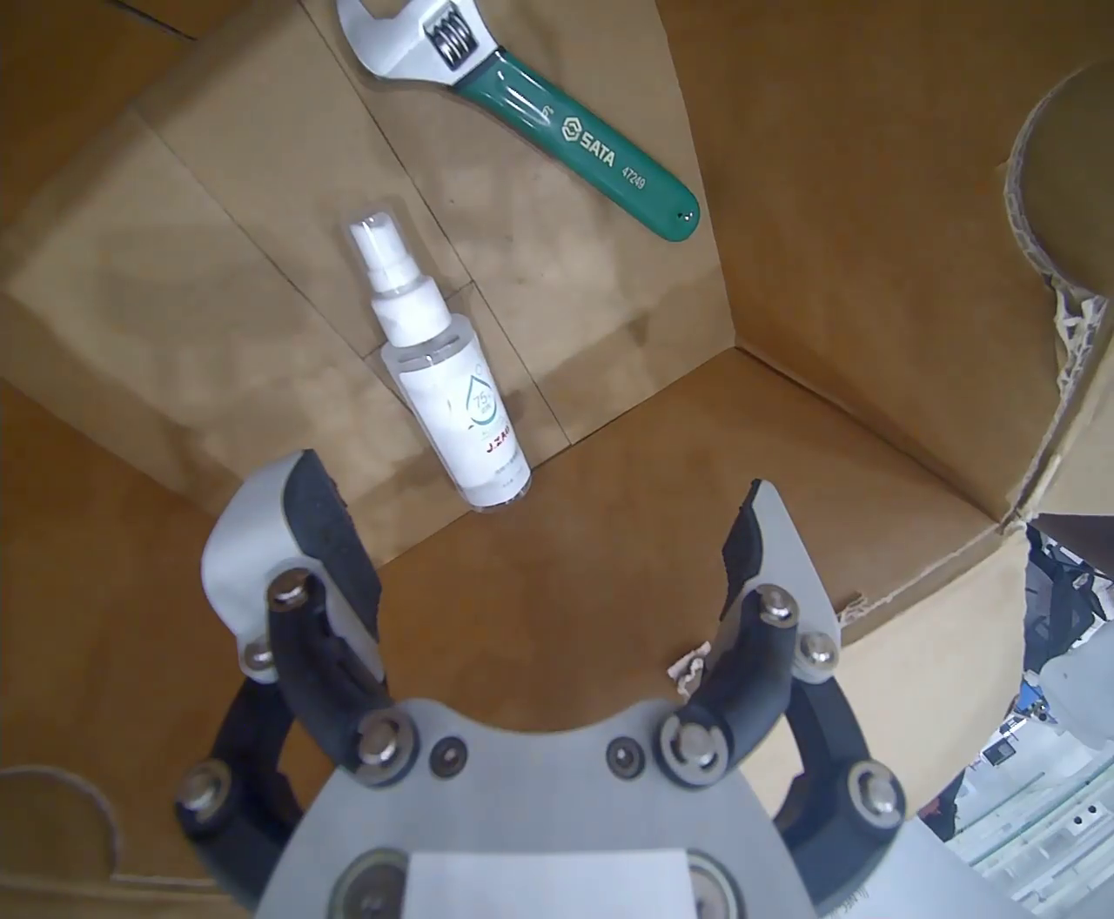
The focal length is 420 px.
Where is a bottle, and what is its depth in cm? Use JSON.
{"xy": [431, 352], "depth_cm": 16.7}
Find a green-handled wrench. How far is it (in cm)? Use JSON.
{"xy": [442, 43], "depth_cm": 12.7}
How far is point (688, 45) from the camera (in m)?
0.141
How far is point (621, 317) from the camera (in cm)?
21.0
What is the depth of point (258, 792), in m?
0.066
